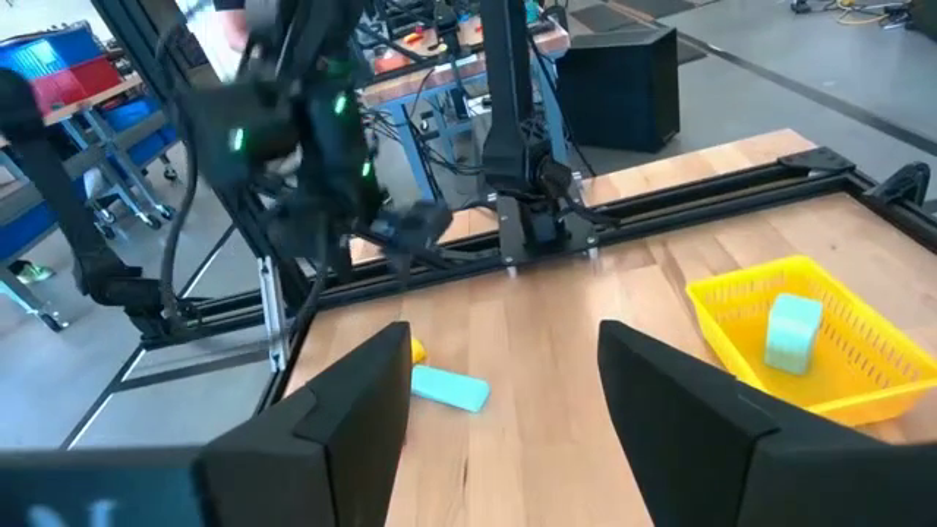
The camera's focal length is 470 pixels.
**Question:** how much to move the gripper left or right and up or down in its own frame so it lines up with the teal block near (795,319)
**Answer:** It's 0.250 m right and 0.119 m down.

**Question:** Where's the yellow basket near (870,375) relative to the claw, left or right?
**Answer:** Right!

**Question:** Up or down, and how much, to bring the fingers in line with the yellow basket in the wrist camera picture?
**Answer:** About 0.156 m down.

